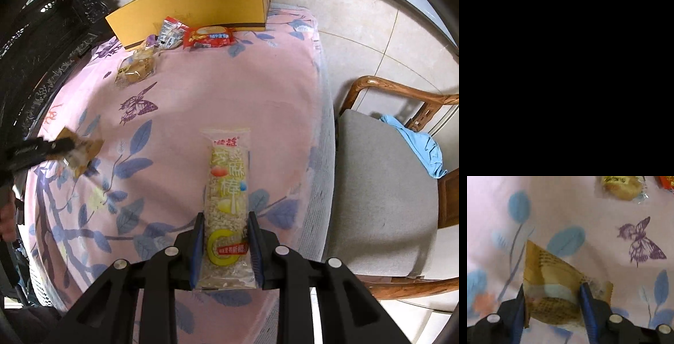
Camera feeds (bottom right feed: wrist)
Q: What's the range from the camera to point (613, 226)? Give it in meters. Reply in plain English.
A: The depth of point (613, 226) is 0.211 meters.
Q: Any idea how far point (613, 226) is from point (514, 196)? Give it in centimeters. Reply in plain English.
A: The distance separating point (613, 226) and point (514, 196) is roughly 13.2 centimeters.
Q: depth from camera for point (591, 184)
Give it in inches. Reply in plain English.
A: From the viewpoint of this photo, point (591, 184) is 8.8 inches away.
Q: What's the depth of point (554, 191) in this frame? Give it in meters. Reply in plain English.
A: Seen from the camera, point (554, 191) lies at a depth of 0.207 meters.
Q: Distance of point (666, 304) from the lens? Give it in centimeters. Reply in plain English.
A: The distance between the lens and point (666, 304) is 19.7 centimeters.
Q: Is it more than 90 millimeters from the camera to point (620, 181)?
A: yes
